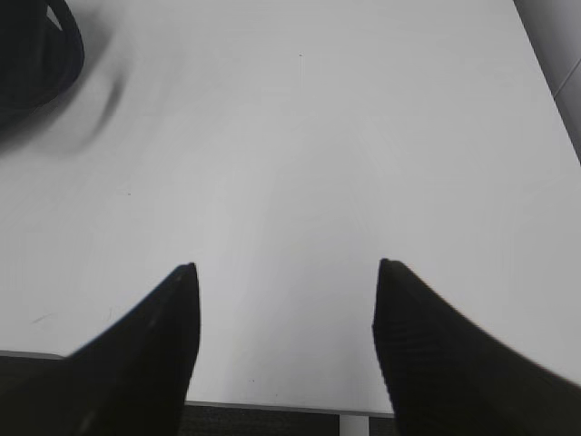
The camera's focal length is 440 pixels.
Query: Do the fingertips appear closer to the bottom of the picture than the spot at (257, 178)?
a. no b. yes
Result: b. yes
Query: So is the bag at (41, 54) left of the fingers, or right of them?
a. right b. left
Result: b. left
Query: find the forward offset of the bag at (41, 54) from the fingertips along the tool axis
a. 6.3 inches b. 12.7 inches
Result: b. 12.7 inches
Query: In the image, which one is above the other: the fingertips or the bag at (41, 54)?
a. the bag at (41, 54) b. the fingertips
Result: a. the bag at (41, 54)
